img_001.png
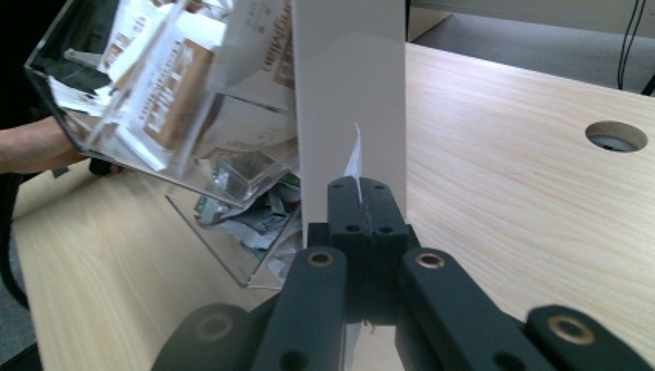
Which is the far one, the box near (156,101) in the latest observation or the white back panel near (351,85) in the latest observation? The white back panel
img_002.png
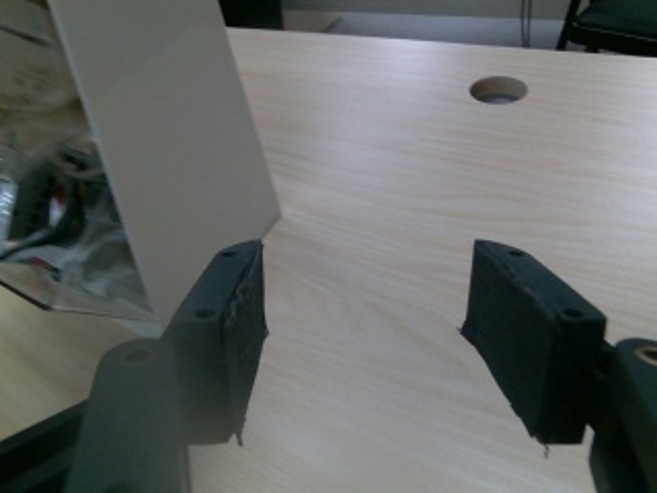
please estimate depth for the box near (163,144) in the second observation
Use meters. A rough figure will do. Roughly 0.22 meters
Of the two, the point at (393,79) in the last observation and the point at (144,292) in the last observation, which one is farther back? The point at (393,79) in the last observation
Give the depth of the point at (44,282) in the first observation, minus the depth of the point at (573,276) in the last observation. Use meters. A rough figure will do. 0.09 meters
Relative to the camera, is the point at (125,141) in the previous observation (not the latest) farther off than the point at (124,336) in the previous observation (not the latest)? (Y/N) N
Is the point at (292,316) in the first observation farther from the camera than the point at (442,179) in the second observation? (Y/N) N
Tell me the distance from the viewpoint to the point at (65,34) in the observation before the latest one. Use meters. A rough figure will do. Roughly 0.19 meters
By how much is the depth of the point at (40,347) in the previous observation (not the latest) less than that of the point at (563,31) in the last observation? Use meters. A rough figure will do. 0.74 meters
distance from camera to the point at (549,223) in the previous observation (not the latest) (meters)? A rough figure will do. Roughly 0.28 meters
